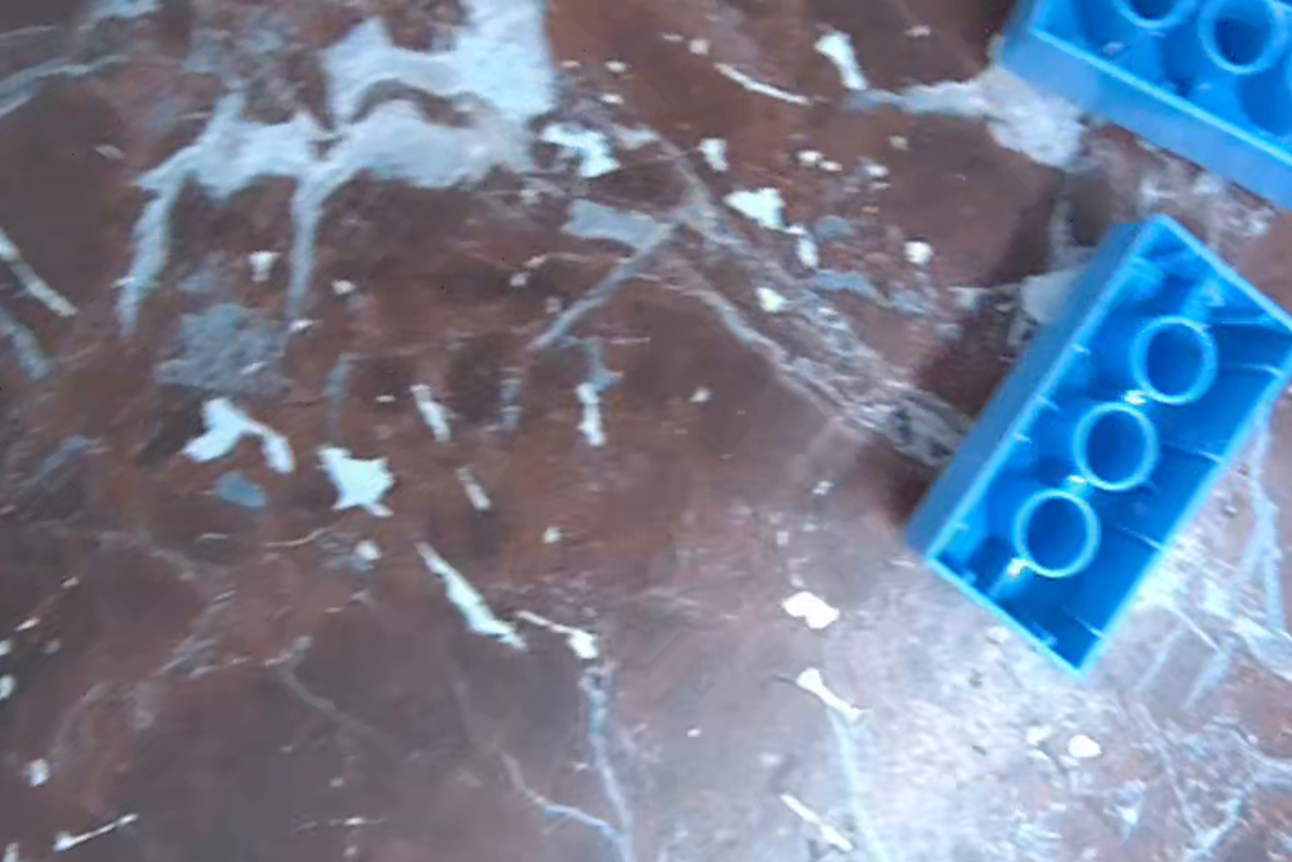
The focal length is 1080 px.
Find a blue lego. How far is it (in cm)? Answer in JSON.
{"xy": [1129, 400], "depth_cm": 17.6}
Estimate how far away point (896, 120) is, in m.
0.19
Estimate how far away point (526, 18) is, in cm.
18.5
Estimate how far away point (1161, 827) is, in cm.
19.7
